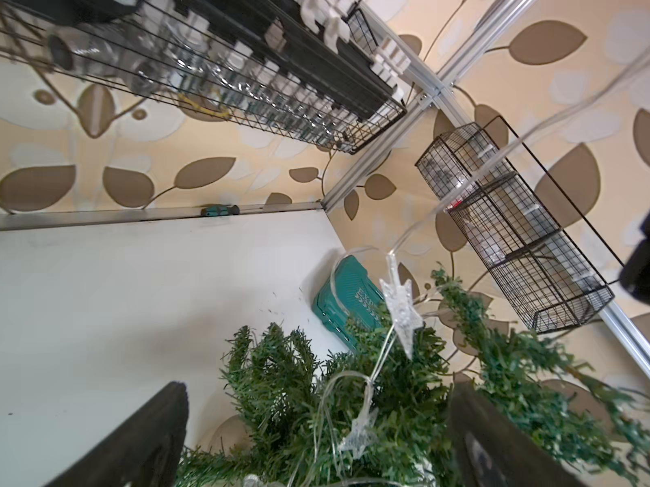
**Question:** What's the front-to-back distance from the spot at (98, 302) to the spot at (174, 194), relative to the camera? Reply in plain English.
**Answer:** The spot at (174, 194) is farther by 13.4 cm.

**Question:** For the log: distance between the spot at (185, 349) and the spot at (18, 54)? Reply in plain English.
**Answer:** Just about 36.2 cm.

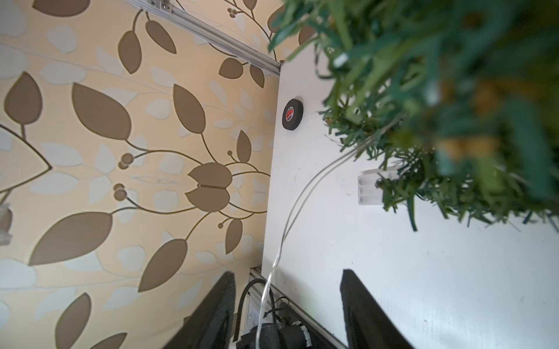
**Question:** What's the front-to-back distance from the spot at (324, 276) to the spot at (97, 74), relative to the camera? Reply in plain English.
**Answer:** The spot at (97, 74) is farther by 9.1 cm.

**Question:** For the log: distance between the spot at (80, 279) and the spot at (324, 276)? Reply in plain English.
**Answer:** Just about 59.3 cm.

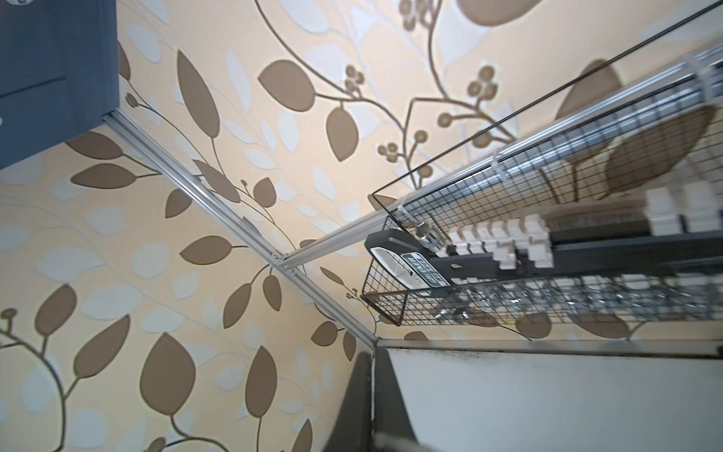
**Question:** What's the front-to-back distance from the spot at (164, 50) to the spot at (171, 261), relative to the camera? Reply in plain English.
**Answer:** The spot at (171, 261) is farther by 17.0 cm.

**Question:** For the log: distance between the spot at (202, 122) and the spot at (420, 37)? Reply in plain English.
**Answer:** Just about 45.9 cm.

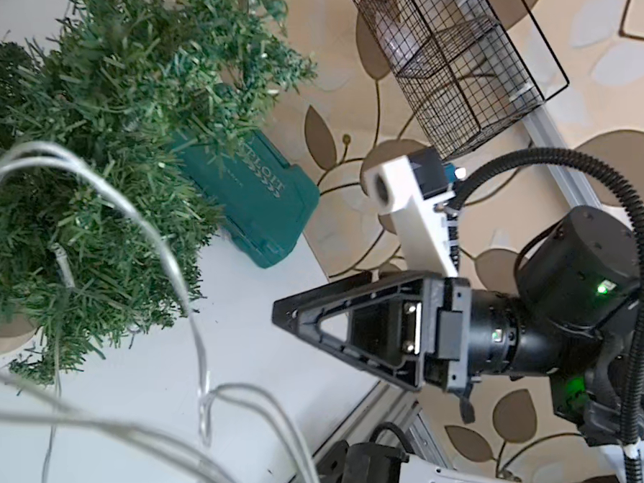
**Question:** For the log: distance between the spot at (293, 253) and the spot at (393, 478)? Reply in plain English.
**Answer:** Just about 38.1 cm.

